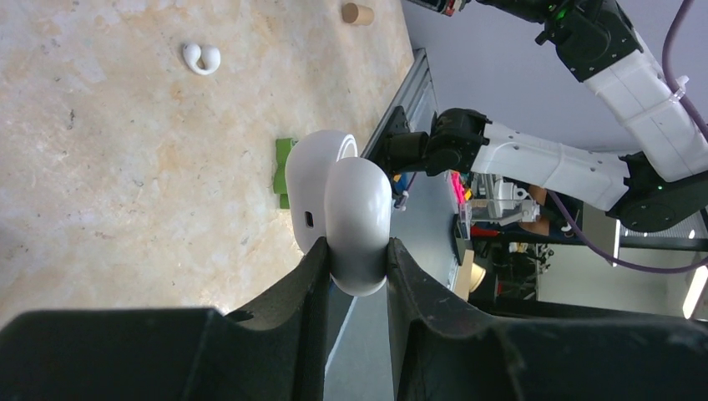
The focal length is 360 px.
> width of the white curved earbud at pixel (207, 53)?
Approximately 2.6 centimeters.
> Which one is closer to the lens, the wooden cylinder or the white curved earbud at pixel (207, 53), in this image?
The white curved earbud.
